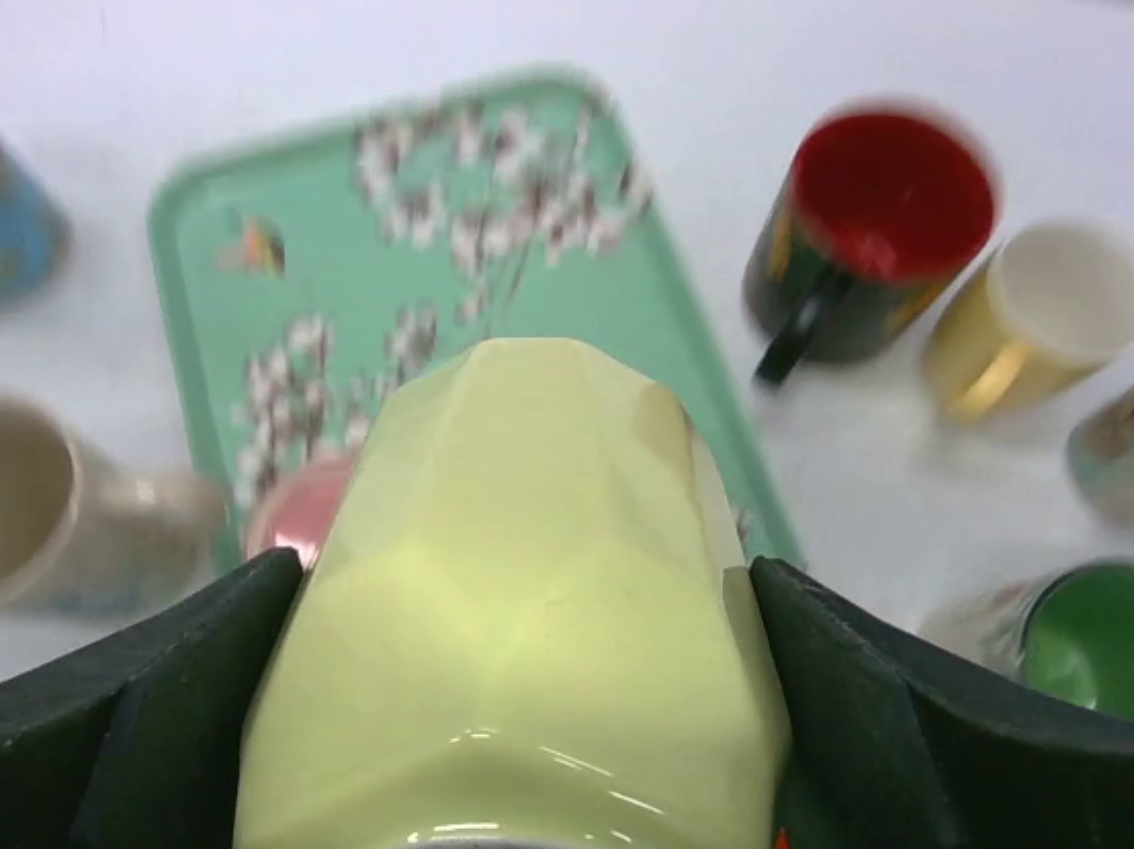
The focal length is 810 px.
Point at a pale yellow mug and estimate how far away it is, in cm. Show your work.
Pixel: (1051, 307)
Edges: (993, 254), (1068, 385)
Span in the image = sqrt((1068 - 993)**2 + (385 - 254)**2) = 151 px
Real span ~ 7.6 cm
Distance from the camera = focal length * real span / span in the image = 810 * 7.6 / 151 = 40.8 cm
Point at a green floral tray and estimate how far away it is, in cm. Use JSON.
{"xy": [328, 262], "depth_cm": 50.6}
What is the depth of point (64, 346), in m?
0.494
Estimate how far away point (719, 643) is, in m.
0.099
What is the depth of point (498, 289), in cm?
50.0
